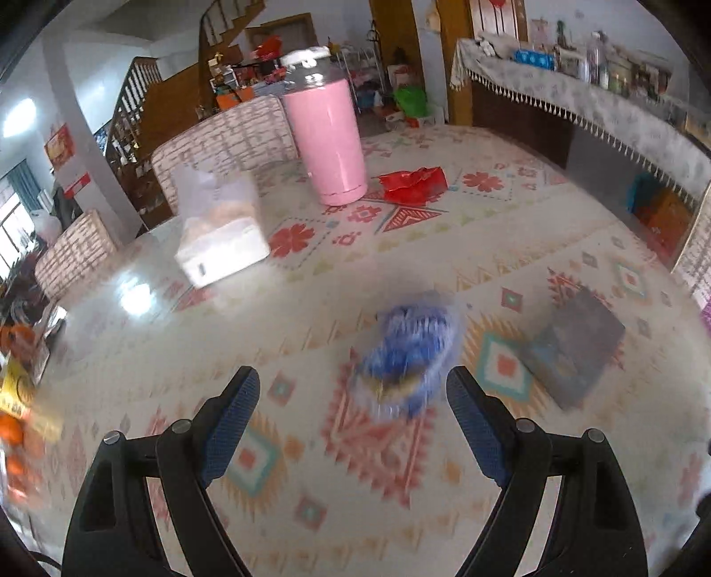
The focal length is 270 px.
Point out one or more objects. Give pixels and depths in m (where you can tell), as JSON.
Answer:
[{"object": "grey flat book", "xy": [573, 346], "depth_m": 0.135}, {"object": "white tissue box", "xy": [218, 226], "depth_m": 0.231}, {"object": "crumpled red wrapper", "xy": [413, 184], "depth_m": 0.284}, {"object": "fringed cloth", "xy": [577, 102]}, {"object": "pink tumbler", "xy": [326, 132], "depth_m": 0.238}]

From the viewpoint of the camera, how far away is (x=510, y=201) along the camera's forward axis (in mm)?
266

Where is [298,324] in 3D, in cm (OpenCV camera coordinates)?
(-4.4, 2.3, 21.6)

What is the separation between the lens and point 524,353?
16.1 cm

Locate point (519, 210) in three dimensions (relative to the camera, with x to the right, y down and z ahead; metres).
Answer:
(0.185, -0.096, 0.255)

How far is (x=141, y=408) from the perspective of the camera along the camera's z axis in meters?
0.19

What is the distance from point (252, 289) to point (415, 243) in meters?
0.16

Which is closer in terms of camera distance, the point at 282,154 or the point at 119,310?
the point at 119,310

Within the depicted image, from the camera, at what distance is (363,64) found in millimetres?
2633

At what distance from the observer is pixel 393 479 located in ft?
0.43

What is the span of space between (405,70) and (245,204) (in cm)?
351.5

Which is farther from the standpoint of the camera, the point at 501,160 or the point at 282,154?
the point at 282,154

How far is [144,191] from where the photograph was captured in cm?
224.6

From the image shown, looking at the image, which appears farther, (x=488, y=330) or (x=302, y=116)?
(x=302, y=116)

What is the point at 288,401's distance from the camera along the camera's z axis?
0.578 feet

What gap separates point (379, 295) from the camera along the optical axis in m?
0.22

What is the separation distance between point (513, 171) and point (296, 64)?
12.13 inches

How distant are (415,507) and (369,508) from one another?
2.7 cm
